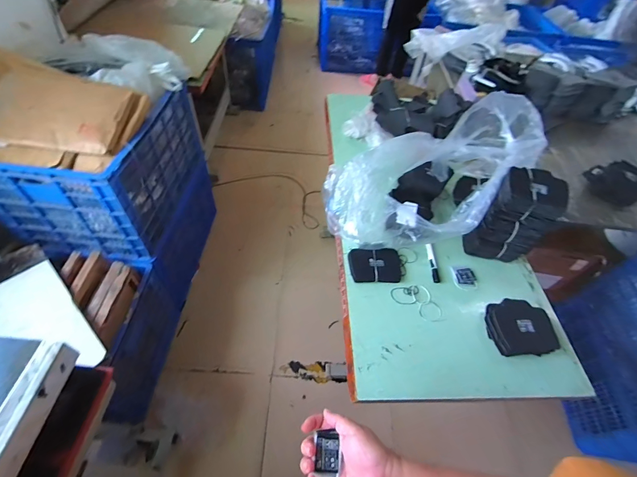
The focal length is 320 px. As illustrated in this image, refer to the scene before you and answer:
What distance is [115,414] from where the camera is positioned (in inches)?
43.31

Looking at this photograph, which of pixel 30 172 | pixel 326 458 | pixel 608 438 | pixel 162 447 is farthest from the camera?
pixel 608 438

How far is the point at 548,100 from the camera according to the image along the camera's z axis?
52.85 inches

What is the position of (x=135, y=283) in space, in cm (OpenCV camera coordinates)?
(-65.2, 16.1, 113.1)

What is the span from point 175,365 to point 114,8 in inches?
86.20

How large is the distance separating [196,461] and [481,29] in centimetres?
239.2

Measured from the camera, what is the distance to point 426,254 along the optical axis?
2.909ft

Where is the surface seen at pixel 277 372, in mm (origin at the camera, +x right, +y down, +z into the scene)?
(-181, 597, 1419)

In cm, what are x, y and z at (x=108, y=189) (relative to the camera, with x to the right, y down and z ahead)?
(-61.6, -14.3, 93.5)

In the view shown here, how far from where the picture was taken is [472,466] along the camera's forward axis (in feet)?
4.350

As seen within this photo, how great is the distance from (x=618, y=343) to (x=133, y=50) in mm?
2178

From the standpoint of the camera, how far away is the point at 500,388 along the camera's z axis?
2.272 feet

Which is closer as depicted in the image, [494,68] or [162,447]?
[162,447]

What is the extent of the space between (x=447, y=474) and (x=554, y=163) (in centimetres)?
137.8

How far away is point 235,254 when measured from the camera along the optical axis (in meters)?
1.755

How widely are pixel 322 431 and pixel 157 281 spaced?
1.053m

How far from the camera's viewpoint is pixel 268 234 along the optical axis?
188.7 centimetres

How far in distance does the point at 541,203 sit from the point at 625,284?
897 millimetres

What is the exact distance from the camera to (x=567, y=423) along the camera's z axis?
136.9cm

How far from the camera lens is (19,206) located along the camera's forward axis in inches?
40.09

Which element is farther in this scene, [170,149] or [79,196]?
[170,149]

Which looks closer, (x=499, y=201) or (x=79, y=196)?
(x=499, y=201)

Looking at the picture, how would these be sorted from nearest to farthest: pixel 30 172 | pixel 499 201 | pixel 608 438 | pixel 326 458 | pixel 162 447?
pixel 326 458 → pixel 499 201 → pixel 30 172 → pixel 162 447 → pixel 608 438
